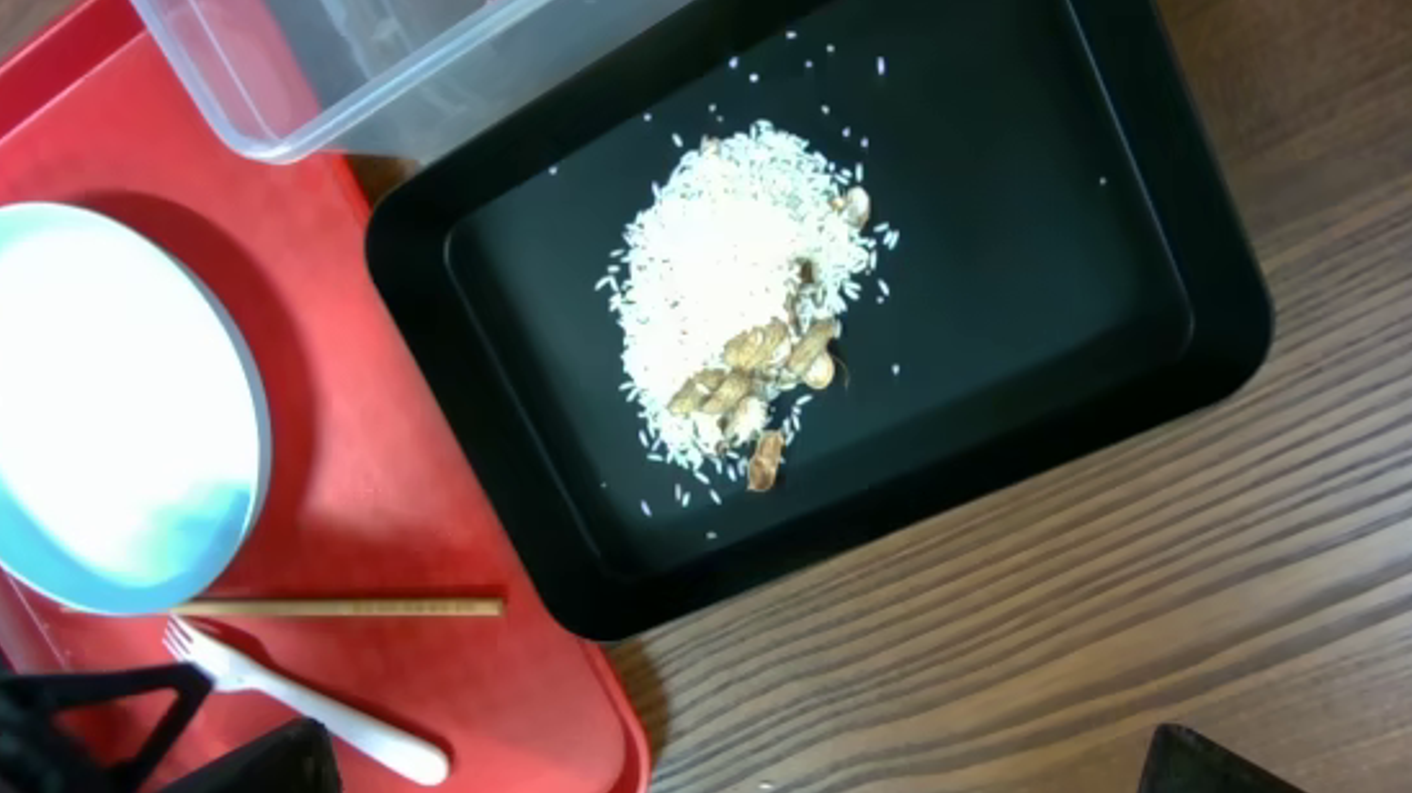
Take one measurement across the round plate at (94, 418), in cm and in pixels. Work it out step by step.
Physical size ≈ 18.3 cm
Edge pixels: (95, 214), (95, 611)
Size in pixels = 611 - 214 = 397 px
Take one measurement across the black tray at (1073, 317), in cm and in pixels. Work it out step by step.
Physical size ≈ 26.9 cm
Edge pixels: (442, 405), (1188, 107)
Size in pixels = √((1188 - 442)² + (405 - 107)²) = 803 px
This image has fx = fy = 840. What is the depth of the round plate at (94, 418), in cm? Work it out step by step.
Depth = focal length × physical size / size in pixels = 840 × 18.3 / 397 = 38.7 cm
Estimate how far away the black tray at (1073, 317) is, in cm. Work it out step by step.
Depth = focal length × physical size / size in pixels = 840 × 26.9 / 803 = 28.1 cm
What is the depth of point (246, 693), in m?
0.407
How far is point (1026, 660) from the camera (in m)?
0.330
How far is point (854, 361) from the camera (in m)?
0.315
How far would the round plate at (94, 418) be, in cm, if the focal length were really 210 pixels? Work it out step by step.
Depth = focal length × physical size / size in pixels = 210 × 18.3 / 397 = 9.7 cm
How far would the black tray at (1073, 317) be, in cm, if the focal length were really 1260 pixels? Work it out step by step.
Depth = focal length × physical size / size in pixels = 1260 × 26.9 / 803 = 42.2 cm
